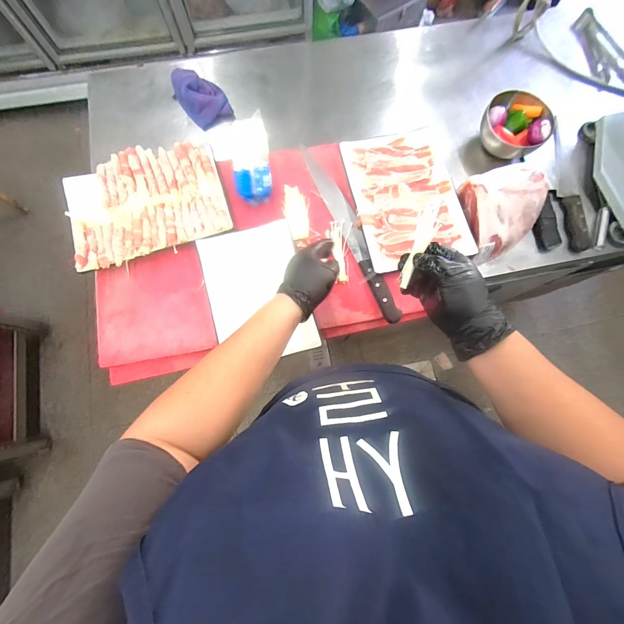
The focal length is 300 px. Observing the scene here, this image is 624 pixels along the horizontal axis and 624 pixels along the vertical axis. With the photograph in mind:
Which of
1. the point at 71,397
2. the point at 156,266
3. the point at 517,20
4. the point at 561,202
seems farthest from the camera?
the point at 71,397

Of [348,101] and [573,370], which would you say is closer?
[348,101]

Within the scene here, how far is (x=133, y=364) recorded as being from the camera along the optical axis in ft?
1.80

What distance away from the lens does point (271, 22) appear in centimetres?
147.0

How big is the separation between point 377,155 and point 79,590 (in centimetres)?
70.8

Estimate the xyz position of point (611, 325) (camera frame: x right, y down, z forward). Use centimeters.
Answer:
(139.7, 6.3, 139.8)

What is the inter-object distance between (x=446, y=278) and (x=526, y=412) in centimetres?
16.4

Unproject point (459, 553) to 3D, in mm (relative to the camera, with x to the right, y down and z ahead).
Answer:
(89, 146, 180)

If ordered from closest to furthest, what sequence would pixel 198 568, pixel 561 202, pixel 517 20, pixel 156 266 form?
pixel 198 568 → pixel 156 266 → pixel 561 202 → pixel 517 20

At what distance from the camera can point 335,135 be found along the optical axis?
720 mm

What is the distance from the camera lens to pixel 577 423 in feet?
0.96

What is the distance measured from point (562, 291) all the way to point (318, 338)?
145.3cm

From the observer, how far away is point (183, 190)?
0.59m

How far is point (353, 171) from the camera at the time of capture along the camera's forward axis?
604 millimetres

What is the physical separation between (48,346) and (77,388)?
21.7 centimetres

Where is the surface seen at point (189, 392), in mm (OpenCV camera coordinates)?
(-130, 85, 318)

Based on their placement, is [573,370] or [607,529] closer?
[607,529]

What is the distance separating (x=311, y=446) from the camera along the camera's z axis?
0.880 ft

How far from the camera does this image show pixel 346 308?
1.840 feet

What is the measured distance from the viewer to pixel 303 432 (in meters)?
0.28

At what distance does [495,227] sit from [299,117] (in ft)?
1.68

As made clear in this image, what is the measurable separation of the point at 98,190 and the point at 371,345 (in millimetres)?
1097
